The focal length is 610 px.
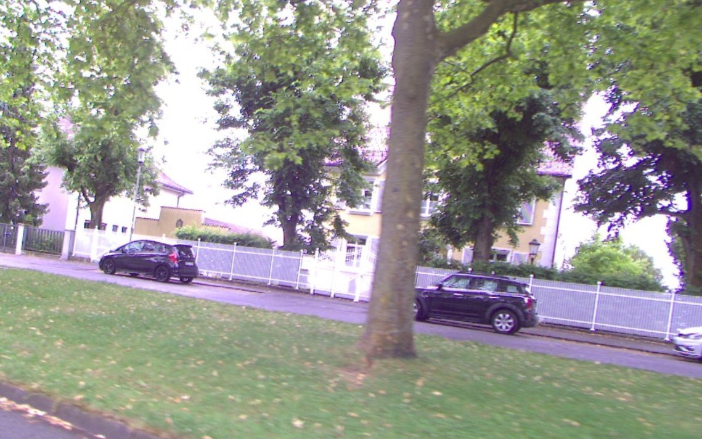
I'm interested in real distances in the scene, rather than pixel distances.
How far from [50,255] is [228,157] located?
11.0 m

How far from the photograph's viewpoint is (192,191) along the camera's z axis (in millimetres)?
50981

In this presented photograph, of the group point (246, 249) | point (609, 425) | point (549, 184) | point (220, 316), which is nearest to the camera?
point (609, 425)

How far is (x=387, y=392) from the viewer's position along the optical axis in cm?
674

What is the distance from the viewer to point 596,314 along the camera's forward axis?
70.5 feet

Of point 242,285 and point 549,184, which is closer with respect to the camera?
point 242,285

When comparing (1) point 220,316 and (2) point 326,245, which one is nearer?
(1) point 220,316

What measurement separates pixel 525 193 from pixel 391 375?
20926 mm

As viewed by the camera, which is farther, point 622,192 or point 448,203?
point 448,203

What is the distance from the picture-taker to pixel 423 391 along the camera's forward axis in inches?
270

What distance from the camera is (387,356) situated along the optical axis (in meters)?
7.89

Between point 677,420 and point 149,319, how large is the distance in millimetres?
7766

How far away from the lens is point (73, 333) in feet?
28.0

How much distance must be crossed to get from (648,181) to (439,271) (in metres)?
8.28

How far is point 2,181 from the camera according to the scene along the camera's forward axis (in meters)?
35.5

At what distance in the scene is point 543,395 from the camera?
293 inches

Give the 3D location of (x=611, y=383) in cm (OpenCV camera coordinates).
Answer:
(358, 220, 879)

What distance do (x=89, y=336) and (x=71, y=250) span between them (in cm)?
2400

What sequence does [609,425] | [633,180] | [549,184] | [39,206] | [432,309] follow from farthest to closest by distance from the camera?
[39,206] → [549,184] → [633,180] → [432,309] → [609,425]

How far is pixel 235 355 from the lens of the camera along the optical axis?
7897mm

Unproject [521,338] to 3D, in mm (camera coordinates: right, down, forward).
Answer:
(4369, 2989, 16284)

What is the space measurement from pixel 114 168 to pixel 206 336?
22584 mm

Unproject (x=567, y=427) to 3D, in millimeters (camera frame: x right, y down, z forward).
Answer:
(2140, 2003, 6217)
